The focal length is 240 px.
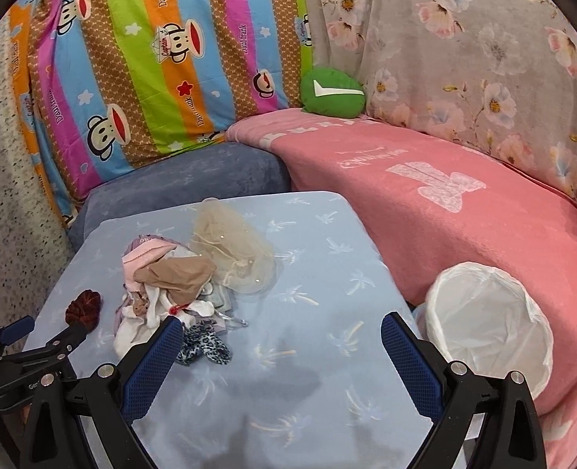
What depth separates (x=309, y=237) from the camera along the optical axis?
16.94 inches

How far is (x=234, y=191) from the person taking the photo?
0.787m

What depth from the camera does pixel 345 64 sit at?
1087 millimetres

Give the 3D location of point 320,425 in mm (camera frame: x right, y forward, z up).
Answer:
(33, 183, -184)

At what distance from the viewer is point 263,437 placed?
17.4 cm

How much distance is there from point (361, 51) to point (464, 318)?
126.0cm

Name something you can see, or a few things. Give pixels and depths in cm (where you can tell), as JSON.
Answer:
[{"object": "lined bin", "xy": [487, 325], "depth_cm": 32.9}, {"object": "beige mesh pouf", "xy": [234, 254]}, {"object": "pink blanket", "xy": [440, 222], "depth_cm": 40.1}, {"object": "tabletop", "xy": [314, 238], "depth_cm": 42.7}, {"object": "leopard-print scrap", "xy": [202, 347], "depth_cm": 23.8}]

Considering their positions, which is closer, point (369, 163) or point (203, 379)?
point (203, 379)

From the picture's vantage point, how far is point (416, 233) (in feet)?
1.466

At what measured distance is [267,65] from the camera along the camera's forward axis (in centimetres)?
98.2

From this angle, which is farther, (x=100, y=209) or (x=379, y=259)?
(x=100, y=209)

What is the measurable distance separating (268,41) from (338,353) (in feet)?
4.129

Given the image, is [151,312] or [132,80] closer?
[151,312]

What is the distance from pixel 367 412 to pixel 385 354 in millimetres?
74

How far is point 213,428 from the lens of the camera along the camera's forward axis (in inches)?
7.09

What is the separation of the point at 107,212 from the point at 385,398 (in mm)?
786

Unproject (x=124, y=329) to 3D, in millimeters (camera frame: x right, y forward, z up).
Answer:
(-216, 252, -122)

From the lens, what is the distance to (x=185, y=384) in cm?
21.9
